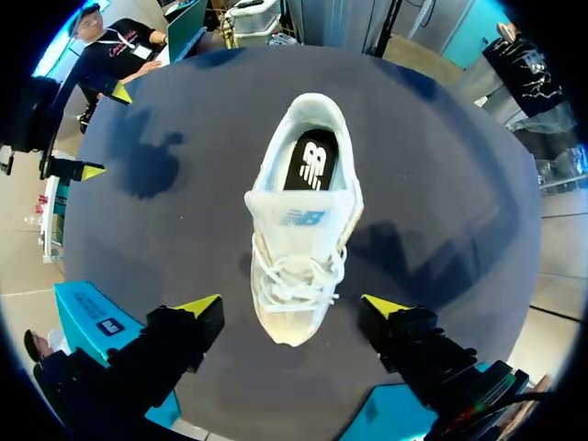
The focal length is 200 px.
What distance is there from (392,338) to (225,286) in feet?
0.824

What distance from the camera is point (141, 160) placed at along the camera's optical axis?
295mm

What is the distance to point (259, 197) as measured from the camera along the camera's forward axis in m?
0.113

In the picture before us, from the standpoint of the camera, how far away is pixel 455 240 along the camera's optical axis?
240 millimetres

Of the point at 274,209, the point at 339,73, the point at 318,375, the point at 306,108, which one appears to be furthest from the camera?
the point at 339,73

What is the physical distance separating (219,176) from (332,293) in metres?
0.228

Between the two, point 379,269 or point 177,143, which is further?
point 177,143

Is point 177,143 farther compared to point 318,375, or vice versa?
point 177,143

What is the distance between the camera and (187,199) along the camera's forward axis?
27.9 cm

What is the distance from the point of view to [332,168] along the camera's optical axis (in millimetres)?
214

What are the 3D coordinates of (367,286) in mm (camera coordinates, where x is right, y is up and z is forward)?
(105, -86, 251)

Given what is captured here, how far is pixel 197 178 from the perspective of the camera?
27.9 cm

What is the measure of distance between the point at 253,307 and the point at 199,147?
270 mm

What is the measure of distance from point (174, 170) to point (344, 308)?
1.161 ft

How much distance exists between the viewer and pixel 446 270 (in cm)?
23.9

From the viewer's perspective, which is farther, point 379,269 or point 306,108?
point 379,269

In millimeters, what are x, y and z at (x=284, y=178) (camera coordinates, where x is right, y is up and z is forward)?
(-10, 56, 232)

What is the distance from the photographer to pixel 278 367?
9.96 inches

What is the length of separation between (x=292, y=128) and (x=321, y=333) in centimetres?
27.4

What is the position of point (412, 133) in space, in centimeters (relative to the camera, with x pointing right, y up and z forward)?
(20.3, 15.3, 25.5)

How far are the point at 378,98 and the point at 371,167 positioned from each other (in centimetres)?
14.0

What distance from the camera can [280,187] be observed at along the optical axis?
0.235 metres

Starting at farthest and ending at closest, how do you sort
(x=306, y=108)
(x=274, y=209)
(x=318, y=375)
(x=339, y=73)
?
(x=339, y=73), (x=318, y=375), (x=306, y=108), (x=274, y=209)
